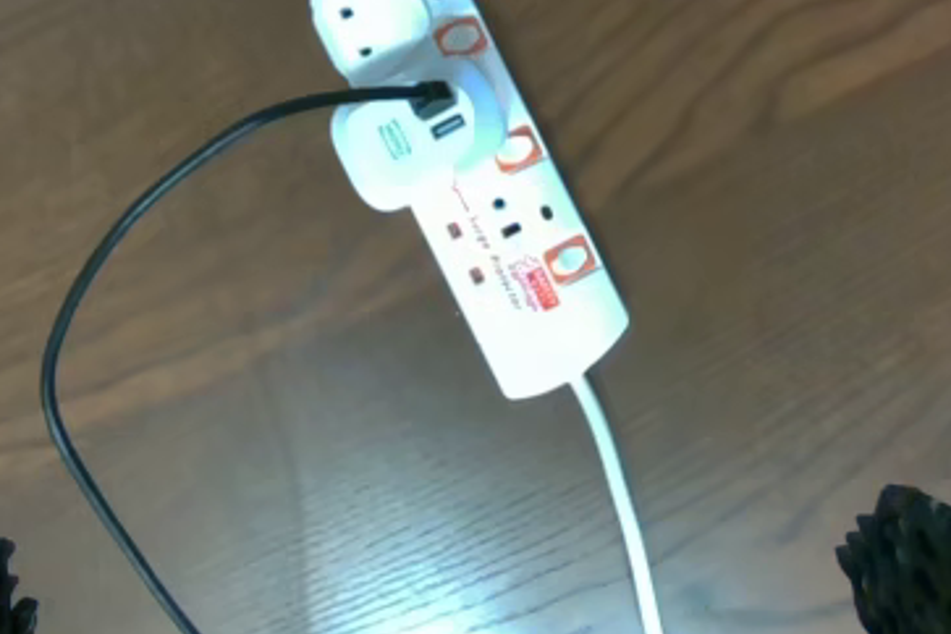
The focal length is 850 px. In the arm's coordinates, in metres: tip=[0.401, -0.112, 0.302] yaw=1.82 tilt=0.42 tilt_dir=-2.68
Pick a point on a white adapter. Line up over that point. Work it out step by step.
White adapter: pixel (449, 161)
Going straight down, the gripper lands at: (467, 340)
Offset right in the picture ≈ -0.006 m
Offset up in the picture ≈ 0.078 m
Picture right, in the arm's axes = (cos(yaw), sin(yaw)) = (cos(1.82), sin(1.82)) = (-0.247, 0.969)
Picture up, in the arm's axes = (-sin(yaw), cos(yaw)) = (-0.969, -0.247)
Move = offset right × picture right + offset up × picture up = -0.006 × (-0.247, 0.969) + 0.078 × (-0.969, -0.247) = (-0.074, -0.025) m
New position = tip + move = (0.401, -0.112) + (-0.074, -0.025) = (0.327, -0.137) m
Length of the move = √((-0.074)² + (-0.025)²) = 0.078 m
Lined up before the move (within 0.02 m)? 0.078 ≥ 0.02, so no
